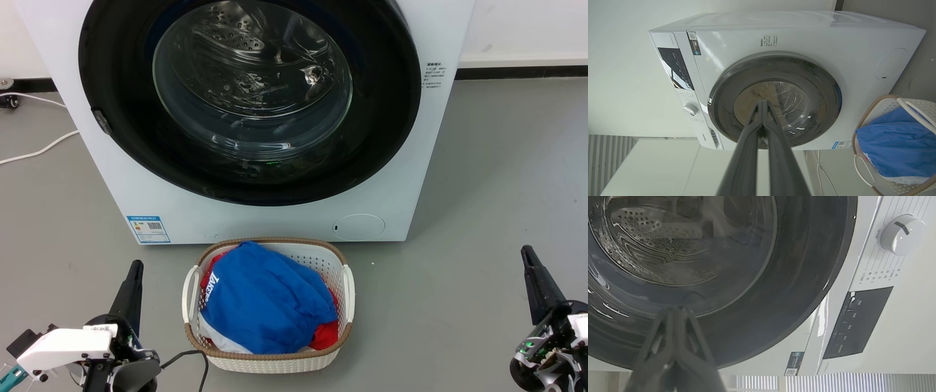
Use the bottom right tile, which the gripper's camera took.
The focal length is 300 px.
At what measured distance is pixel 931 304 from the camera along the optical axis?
2.063 ft

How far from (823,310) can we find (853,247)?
0.12m

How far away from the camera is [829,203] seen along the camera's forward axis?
40.9 centimetres

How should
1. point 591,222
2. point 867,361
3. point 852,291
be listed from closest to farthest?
point 591,222, point 852,291, point 867,361

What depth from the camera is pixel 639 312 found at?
1.586 feet

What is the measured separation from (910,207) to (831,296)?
167mm

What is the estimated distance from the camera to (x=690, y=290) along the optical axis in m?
0.51

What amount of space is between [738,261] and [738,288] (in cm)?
4.5

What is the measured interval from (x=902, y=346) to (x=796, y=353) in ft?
0.75

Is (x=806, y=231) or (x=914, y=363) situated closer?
(x=806, y=231)

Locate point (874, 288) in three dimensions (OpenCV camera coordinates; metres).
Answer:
(0.183, -0.009, 0.562)

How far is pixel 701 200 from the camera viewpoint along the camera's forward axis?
0.43m

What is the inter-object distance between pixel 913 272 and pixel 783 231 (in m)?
0.26

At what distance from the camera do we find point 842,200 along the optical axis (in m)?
0.41

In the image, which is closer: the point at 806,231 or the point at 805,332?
the point at 806,231

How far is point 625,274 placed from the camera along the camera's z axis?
47.8 centimetres

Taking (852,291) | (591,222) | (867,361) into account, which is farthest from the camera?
(867,361)

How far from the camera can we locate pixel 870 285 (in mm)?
555

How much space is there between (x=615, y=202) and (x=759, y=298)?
26.9 cm

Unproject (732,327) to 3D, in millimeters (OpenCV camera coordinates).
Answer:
(-49, 55, 496)

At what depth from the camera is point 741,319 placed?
1.615 feet

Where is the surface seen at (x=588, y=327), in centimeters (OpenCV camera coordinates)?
(-28.4, 5.6, 43.6)

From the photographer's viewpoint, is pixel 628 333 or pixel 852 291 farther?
pixel 852 291
